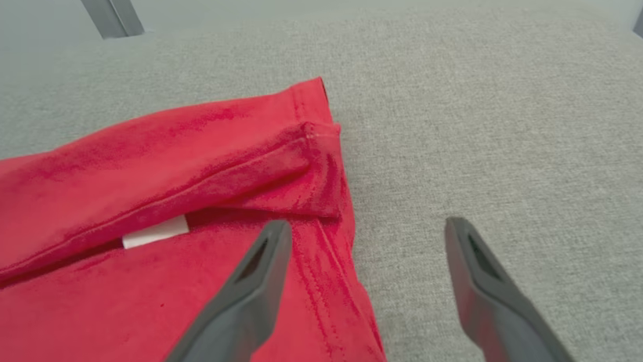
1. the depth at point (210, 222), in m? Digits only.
0.174
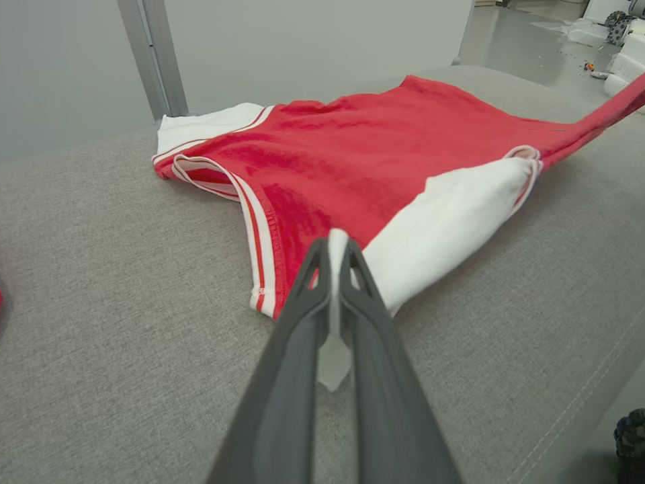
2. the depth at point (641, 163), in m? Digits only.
0.391
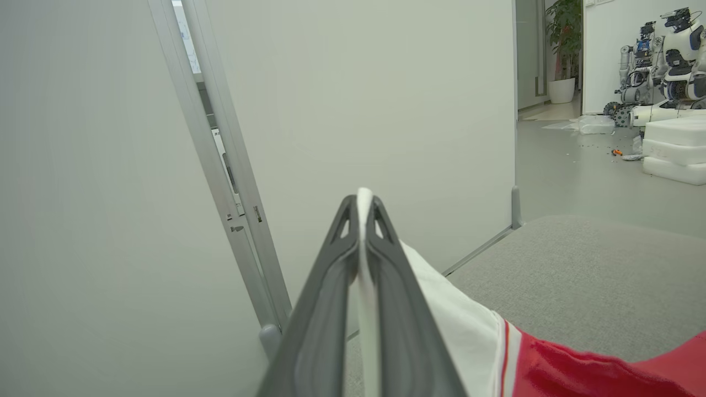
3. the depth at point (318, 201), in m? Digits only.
0.605
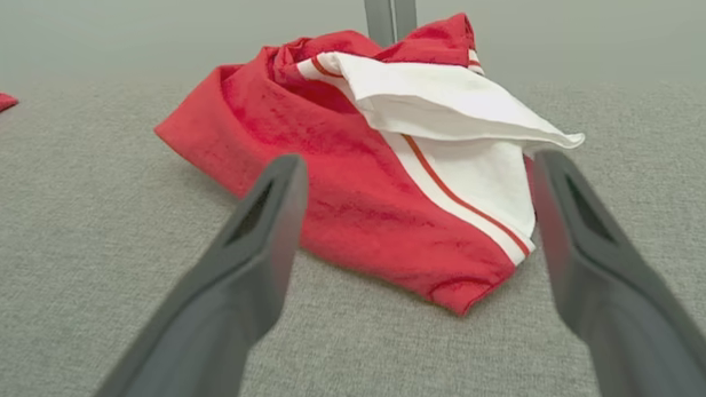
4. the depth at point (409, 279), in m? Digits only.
0.260
